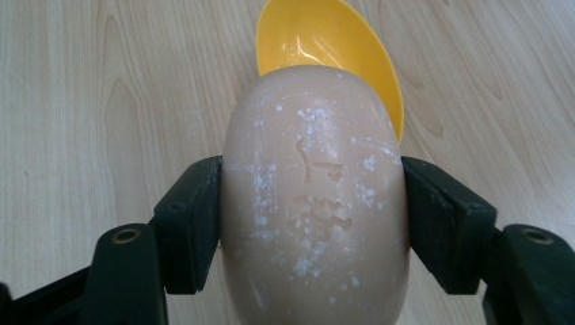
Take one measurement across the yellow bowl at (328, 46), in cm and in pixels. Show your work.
Actual span ~ 8.8 cm
Opposite edges: (259, 18), (397, 82)
Span in pixels = sqrt((397 - 259)**2 + (82 - 18)**2) = 152 px
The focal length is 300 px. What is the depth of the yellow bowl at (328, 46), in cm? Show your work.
Distance = focal length * actual span / span in pixels = 300 * 8.8 / 152 = 17.4 cm
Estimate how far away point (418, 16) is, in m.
0.25
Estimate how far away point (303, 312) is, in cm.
6.5
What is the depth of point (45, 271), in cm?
17.3
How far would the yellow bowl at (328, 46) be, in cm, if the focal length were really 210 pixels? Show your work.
Distance = focal length * actual span / span in pixels = 210 * 8.8 / 152 = 12.2 cm
